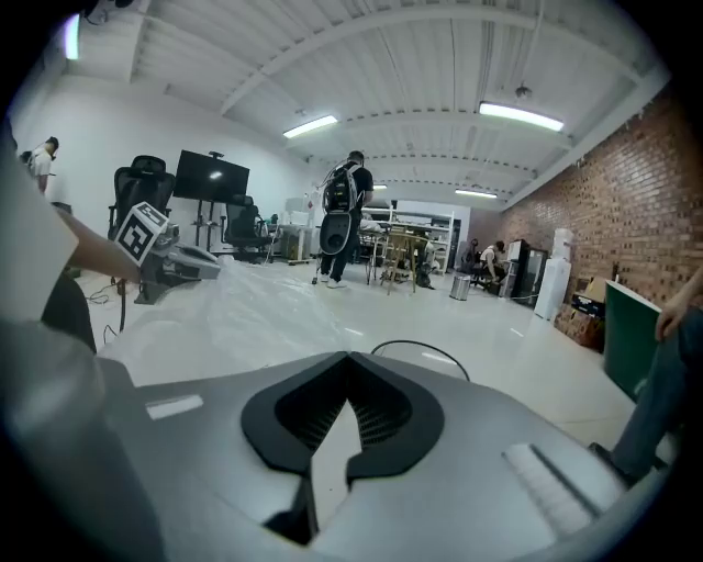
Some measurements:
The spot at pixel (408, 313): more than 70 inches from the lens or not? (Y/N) N
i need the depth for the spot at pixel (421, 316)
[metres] 1.348
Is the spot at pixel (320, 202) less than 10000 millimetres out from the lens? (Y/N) Y
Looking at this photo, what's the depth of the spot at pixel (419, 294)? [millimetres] 2108
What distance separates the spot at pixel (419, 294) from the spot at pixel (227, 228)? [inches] 118.0
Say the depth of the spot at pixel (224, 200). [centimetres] 227.6
